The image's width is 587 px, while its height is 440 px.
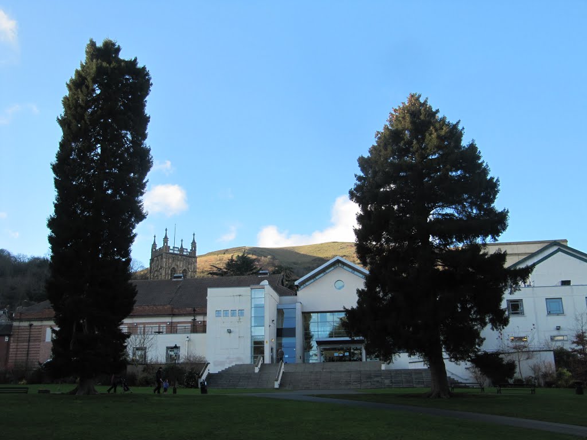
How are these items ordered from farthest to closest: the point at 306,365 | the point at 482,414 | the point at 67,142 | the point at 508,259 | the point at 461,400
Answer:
the point at 508,259
the point at 306,365
the point at 67,142
the point at 461,400
the point at 482,414

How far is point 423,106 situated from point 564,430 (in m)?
16.0

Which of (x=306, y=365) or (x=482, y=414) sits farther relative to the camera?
(x=306, y=365)

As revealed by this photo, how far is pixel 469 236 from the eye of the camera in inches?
878

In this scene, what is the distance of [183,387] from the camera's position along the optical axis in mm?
37594

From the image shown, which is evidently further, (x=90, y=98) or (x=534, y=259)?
(x=534, y=259)

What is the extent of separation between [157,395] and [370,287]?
11.0m

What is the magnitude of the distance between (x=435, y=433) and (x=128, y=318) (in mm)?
44228

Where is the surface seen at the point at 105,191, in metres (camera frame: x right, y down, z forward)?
(-8.77, -1.33, 23.86)

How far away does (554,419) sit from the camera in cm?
1462

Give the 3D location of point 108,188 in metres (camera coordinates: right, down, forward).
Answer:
(-8.71, -1.47, 23.97)

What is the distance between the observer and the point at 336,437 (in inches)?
449

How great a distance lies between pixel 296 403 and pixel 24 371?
32301 millimetres

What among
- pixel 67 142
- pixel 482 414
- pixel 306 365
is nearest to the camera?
pixel 482 414

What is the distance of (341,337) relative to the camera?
4869 cm

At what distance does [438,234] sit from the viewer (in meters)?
22.2

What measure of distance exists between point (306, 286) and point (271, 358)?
28.1ft

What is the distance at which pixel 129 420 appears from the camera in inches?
531

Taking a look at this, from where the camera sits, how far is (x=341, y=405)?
18125 mm

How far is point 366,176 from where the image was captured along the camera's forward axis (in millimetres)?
25047

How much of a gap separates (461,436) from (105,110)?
20.8m

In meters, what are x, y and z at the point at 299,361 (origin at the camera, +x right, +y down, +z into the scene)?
(0.57, 13.37, 48.09)

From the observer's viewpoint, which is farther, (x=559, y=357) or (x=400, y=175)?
(x=559, y=357)
